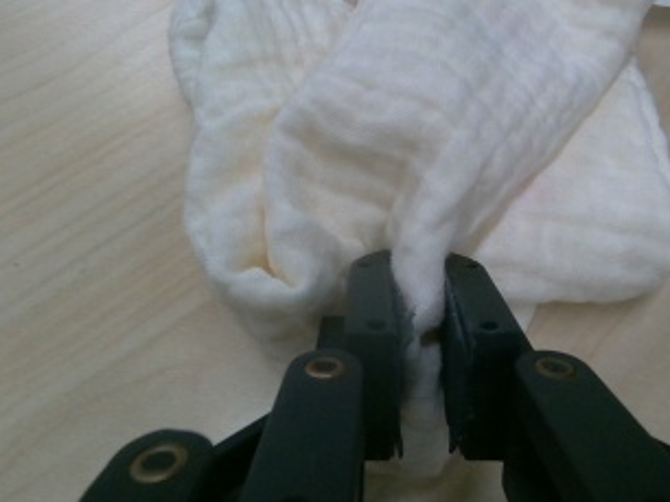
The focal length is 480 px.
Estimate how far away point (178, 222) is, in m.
0.129
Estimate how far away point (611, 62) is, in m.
0.140
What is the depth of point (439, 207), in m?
0.101
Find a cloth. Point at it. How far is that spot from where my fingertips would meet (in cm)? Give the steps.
Where the fingertips would meet: at (408, 294), depth ~ 11.4 cm
Cloth: at (428, 128), depth ~ 11.0 cm
Ahead = object depth - fingertip depth = 11.0 - 11.4 = -0.4 cm
Right of the fingertips ~ 0.4 cm
Down from the fingertips ~ -3.9 cm
Distance = sqrt(ahead**2 + right**2 + down**2) = sqrt((-0.4)**2 + 0.4**2 + (-3.9)**2) = 3.9 cm
